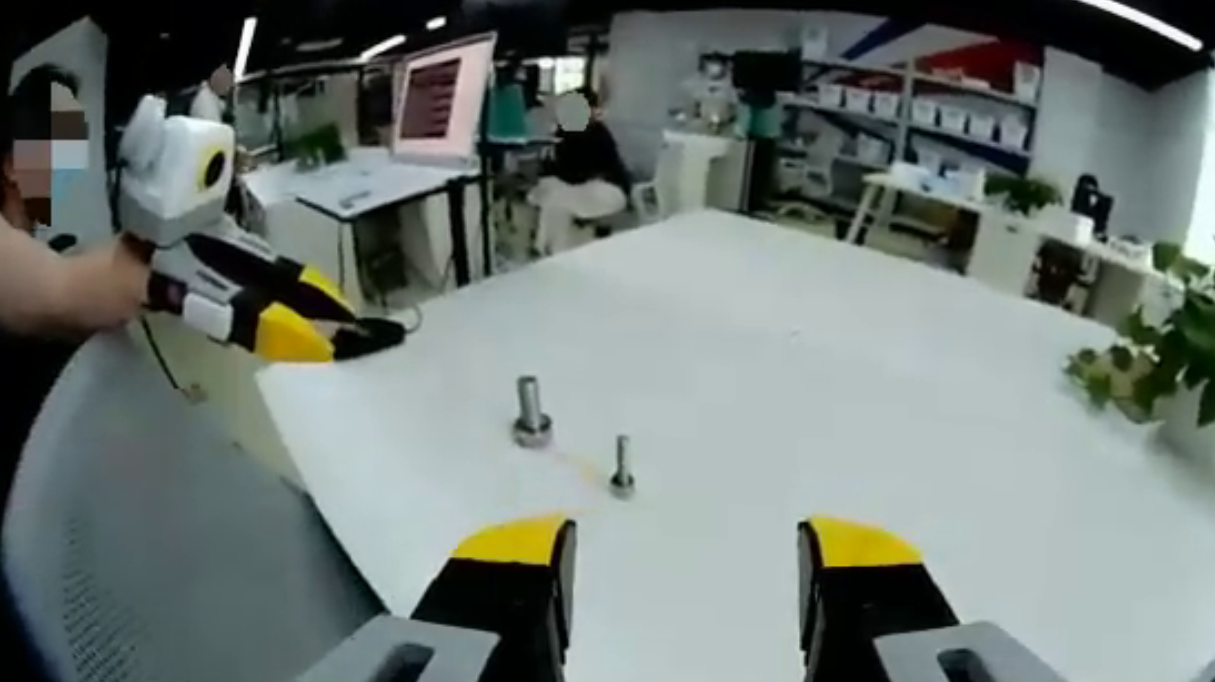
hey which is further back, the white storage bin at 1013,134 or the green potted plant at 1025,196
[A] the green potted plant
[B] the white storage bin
B
